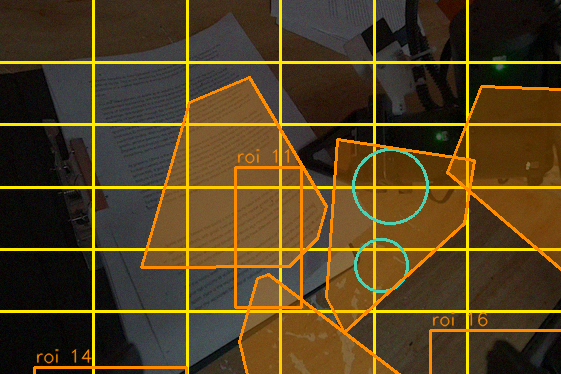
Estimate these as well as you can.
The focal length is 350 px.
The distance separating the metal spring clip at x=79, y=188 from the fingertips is 11.6 inches.
